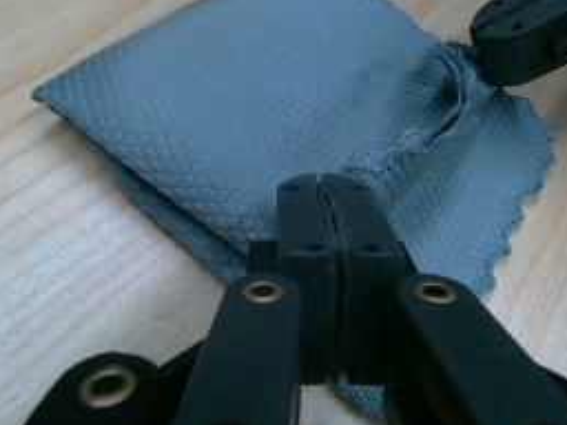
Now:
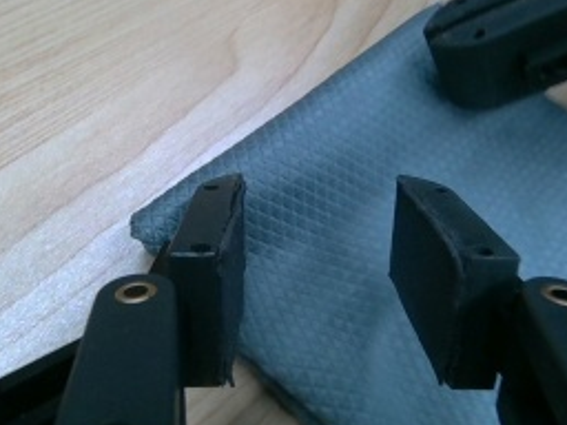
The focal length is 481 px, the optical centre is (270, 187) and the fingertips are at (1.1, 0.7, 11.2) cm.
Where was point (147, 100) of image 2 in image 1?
[68, 22]
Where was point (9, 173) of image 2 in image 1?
out of view
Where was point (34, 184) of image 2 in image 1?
out of view
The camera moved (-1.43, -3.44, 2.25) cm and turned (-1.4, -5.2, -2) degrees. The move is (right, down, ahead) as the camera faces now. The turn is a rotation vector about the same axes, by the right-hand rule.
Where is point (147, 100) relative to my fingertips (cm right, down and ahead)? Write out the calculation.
In image 1: (68, 22)
Lens distortion: small
With the camera's turn undone = (68, 22) rotated by (1.4, 5.2, 2) degrees = (122, 8)
Parallax in y = 8 - 100 = -92 px
Pixels from centre = 8 - 187 = -179 px
Depth = (focal length * move down - pixels from centre * move ahead) / parallax = (481 * (-3.44) - (-179) * 2.25) / (-92) = (-1654.64 - (-402.75)) / (-92) = -1251.89 / (-92) = 13.6 cm
Right of the camera = (x - centre x) * depth / focal length = (147 - 270) * 13.6 / 481 = -3.5 cm
Down from the camera = (y - centre y) * depth / focal length = (100 - 187) * 13.6 / 481 = -2.5 cm
From the fingertips = (right, down, depth) - fingertips = (-3.5, -2.5, 13.6) - (1.1, 0.7, 11.2) = (-4.6, -3.2, 2.4) cm
Between the fingers? no
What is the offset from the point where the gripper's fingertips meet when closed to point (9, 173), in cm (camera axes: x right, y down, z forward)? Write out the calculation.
In image 1: out of view, so can't triangulate
Depth ~ 11.8 cm
Right of the camera = (x - centre x) * depth / focal length = (9 - 270) * 11.8 / 481 = -6.4 cm
Down from the camera = (y - centre y) * depth / focal length = (173 - 187) * 11.8 / 481 = -0.3 cm
From the fingertips = (right, down, depth) - fingertips = (-6.4, -0.3, 11.8) - (1.1, 0.7, 11.2) = (-7.5, -1.0, 0.6) cm
Between the fingers? no
